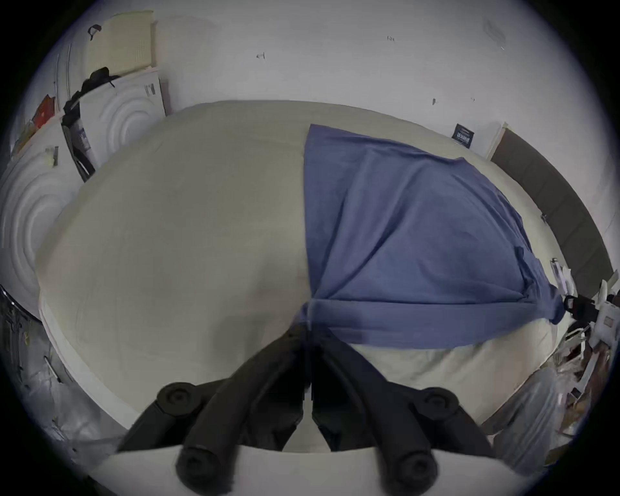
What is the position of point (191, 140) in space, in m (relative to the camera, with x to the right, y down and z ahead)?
(-0.308, -0.281, 0.355)

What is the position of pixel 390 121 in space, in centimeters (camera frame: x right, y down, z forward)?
(35.6, -56.7, 63.9)

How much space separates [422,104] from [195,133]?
112.7 centimetres

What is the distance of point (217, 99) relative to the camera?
2.422 feet

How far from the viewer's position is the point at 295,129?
39.9 centimetres

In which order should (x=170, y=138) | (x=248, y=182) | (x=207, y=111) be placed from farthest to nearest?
(x=207, y=111) > (x=170, y=138) > (x=248, y=182)

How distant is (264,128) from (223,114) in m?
0.325

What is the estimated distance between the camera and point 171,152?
0.317 metres

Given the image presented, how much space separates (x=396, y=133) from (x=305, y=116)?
319mm

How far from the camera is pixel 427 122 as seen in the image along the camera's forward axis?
77.3 centimetres

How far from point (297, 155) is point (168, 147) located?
364 millimetres

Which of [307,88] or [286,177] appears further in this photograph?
[307,88]

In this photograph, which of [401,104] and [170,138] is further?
[401,104]

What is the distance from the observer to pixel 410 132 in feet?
1.869

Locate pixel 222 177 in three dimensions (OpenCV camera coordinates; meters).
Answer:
(-0.138, -0.113, 0.255)

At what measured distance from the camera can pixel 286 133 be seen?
38.0cm

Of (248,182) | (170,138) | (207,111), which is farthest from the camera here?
(207,111)

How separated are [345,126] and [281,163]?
320mm

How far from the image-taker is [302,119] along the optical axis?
469 mm

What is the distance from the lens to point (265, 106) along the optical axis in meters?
0.615

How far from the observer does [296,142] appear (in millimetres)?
343

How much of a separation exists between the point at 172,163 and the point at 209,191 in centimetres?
17.7

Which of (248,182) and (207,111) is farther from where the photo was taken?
(207,111)
